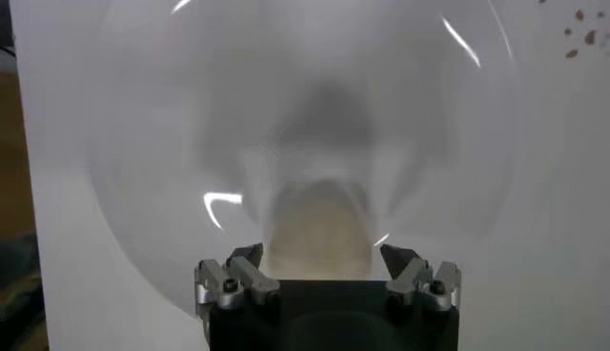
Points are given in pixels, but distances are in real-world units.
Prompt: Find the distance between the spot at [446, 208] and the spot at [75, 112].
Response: 30.5 cm.

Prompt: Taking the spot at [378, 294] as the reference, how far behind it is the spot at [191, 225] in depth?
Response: 9.6 cm.

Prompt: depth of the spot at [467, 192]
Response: 26.4 cm.

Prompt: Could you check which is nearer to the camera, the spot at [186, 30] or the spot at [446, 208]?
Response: The spot at [186, 30].

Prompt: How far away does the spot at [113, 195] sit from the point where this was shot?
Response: 23.9 cm.

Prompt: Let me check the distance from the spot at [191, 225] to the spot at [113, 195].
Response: 6.1 cm.

